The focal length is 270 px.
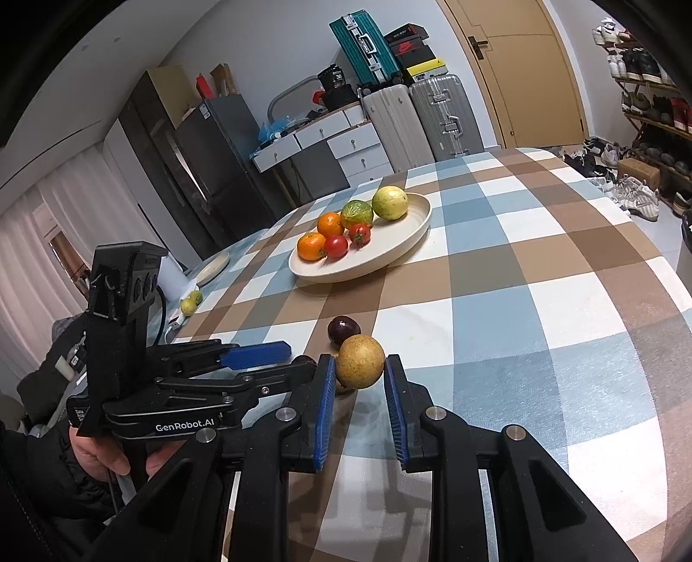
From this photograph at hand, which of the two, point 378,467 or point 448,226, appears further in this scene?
point 448,226

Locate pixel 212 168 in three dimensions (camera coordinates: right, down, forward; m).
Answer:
(-1.268, -1.137, 1.854)

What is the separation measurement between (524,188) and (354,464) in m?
0.380

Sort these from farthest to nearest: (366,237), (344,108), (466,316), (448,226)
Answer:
(344,108)
(366,237)
(448,226)
(466,316)

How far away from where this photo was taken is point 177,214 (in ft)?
7.759

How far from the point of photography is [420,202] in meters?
0.332

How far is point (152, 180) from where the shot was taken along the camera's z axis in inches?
81.66

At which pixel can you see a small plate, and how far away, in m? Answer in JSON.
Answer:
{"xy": [214, 263], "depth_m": 0.993}

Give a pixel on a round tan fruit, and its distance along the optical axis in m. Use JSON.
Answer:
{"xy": [360, 362], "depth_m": 0.113}

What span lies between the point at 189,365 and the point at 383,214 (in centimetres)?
29.1

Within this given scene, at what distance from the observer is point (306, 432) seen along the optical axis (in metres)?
0.070

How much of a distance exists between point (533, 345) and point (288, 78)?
2544 millimetres

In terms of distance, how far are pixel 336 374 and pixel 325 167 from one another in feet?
7.791

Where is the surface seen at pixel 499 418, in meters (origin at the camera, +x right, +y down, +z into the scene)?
(0.078, 0.066, 0.121)

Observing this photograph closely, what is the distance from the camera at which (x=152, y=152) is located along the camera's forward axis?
182.5 cm

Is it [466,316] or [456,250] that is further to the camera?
[456,250]

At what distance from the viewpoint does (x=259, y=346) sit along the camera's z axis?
0.208 m

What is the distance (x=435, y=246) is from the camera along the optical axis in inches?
10.85

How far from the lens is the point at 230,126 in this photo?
1657 mm
